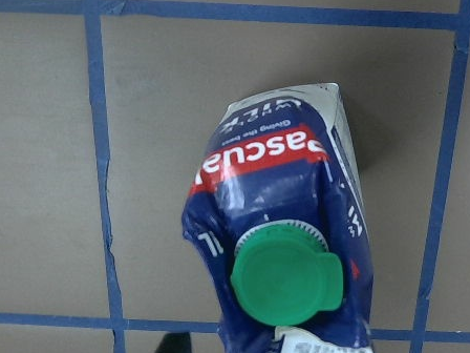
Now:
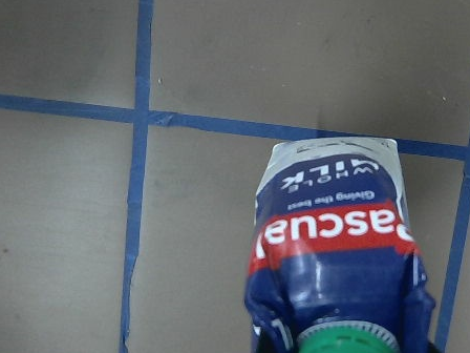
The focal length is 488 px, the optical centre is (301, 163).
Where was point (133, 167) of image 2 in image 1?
[91, 64]
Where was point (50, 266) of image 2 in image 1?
[22, 176]
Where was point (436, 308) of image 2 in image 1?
[429, 195]
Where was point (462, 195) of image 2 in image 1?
[453, 71]
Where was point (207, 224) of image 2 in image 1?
[177, 121]
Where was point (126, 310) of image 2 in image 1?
[106, 217]
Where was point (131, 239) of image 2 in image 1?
[100, 142]
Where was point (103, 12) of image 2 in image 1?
out of view
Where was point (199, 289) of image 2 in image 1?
[178, 191]
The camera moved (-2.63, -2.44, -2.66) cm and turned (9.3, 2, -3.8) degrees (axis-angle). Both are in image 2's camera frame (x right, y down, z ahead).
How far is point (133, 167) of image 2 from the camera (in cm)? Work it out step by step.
In image 1: (91, 64)
Lens distortion: small
Without the rotation = (91, 64) rotated by (-9.3, -2, 3.8) degrees = (80, 130)
Disparity in x = 80 − 133 = -53 px
Pixels from centre = 80 − 301 = -221 px
Depth = (focal length × move right − pixels from centre × move ahead) / disparity = (488 × (-2.63) − (-221) × (-2.66)) / (-53) = (-1283.44 − 587.86) / (-53) = -1871.3 / (-53) = 35.3 cm
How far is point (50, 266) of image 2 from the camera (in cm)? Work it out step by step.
In image 1: (22, 176)
Lens distortion: small
Without the rotation = (22, 176) rotated by (-9.3, -2, 3.8) degrees = (-8, 237)
Disparity in x = -8 − 50 = -58 px
Pixels from centre = -8 − 301 = -309 px
Depth = (focal length × move right − pixels from centre × move ahead) / disparity = (488 × (-2.63) − (-309) × (-2.66)) / (-58) = (-1283.44 − 821.94) / (-58) = -2105.38 / (-58) = 36.3 cm
